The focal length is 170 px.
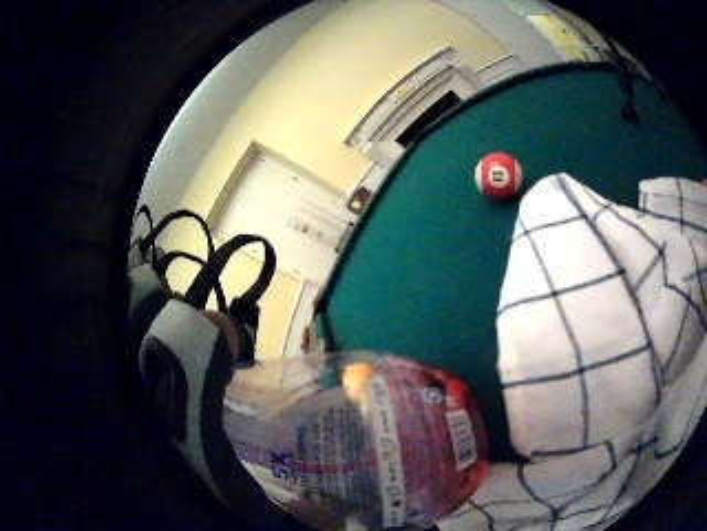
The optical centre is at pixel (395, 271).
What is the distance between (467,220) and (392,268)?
0.591ft

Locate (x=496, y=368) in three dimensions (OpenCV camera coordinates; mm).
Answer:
(82, 80, 112)

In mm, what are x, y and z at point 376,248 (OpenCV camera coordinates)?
(-56, -66, 484)

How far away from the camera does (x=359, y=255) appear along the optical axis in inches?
24.16

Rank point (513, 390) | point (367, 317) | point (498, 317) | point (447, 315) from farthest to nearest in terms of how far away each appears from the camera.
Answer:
point (367, 317) > point (447, 315) > point (498, 317) > point (513, 390)

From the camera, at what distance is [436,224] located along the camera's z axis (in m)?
0.282

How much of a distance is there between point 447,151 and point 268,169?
3454mm

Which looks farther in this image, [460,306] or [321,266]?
[321,266]

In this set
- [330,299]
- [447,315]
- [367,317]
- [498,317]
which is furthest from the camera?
[330,299]

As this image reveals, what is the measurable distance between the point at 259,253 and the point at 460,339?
126.94 inches

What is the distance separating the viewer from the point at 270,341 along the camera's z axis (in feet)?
7.213

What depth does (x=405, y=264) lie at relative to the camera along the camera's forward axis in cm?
30.9

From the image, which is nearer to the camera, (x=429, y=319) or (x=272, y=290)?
(x=429, y=319)

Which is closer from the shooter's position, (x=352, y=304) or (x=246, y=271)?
(x=352, y=304)

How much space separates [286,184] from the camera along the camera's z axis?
7.934ft

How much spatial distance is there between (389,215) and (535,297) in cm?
48.7

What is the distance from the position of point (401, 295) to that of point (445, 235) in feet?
0.391

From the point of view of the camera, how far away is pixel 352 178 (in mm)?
2457

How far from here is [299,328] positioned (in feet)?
8.041

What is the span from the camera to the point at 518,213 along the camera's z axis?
0.153 m

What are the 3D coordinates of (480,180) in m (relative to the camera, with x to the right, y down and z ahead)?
(0.100, -0.108, 0.168)

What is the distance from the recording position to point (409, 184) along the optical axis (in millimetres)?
522

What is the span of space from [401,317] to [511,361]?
0.172 m
